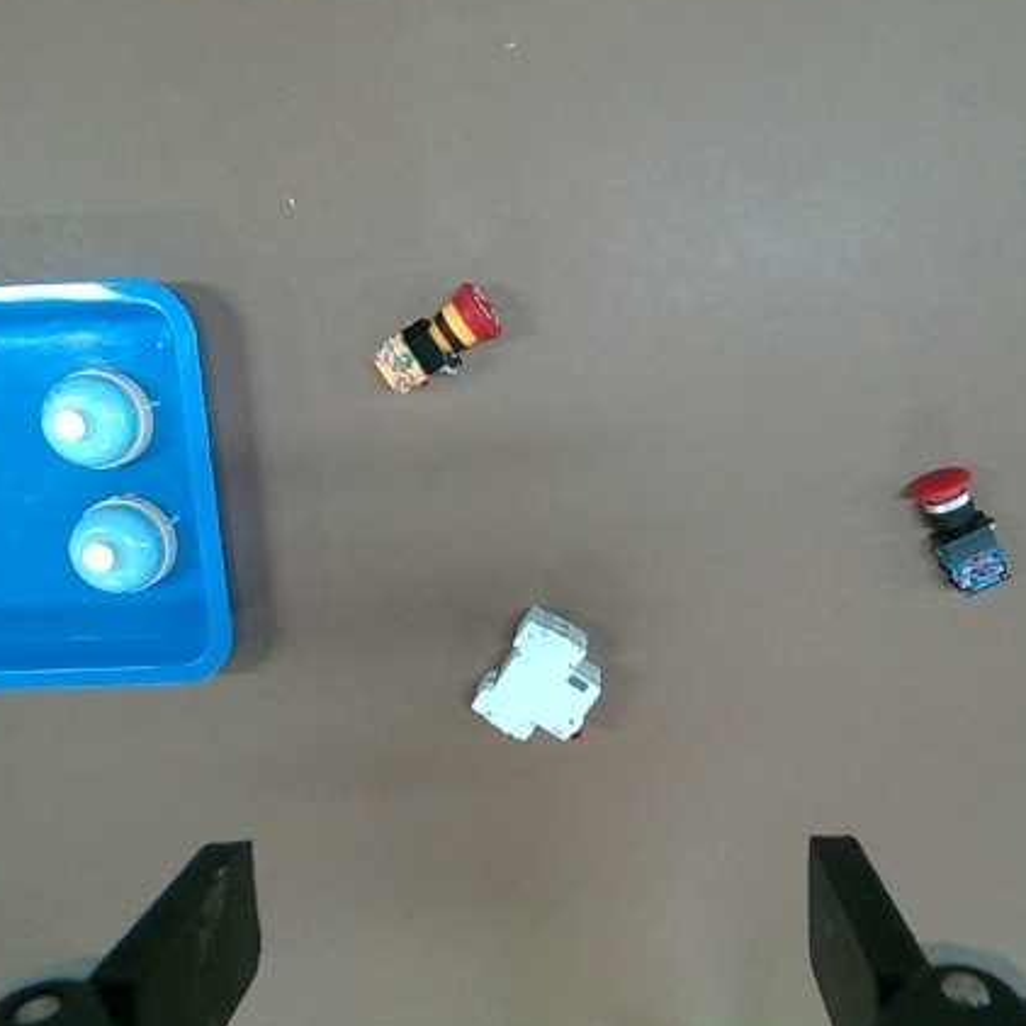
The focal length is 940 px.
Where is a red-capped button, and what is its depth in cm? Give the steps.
Position in the image: (946, 485)
Endpoints: (917, 498), (969, 472)
Size in pixels = √((969 − 917)² + (498 − 472)²) = 58 px
True size ≈ 3.6 cm
Distance = focal length × true size ÷ size in pixels = 940 × 3.6 ÷ 58 = 58.3 cm
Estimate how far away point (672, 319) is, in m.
0.604
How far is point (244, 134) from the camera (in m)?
0.585
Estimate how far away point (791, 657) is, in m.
0.649
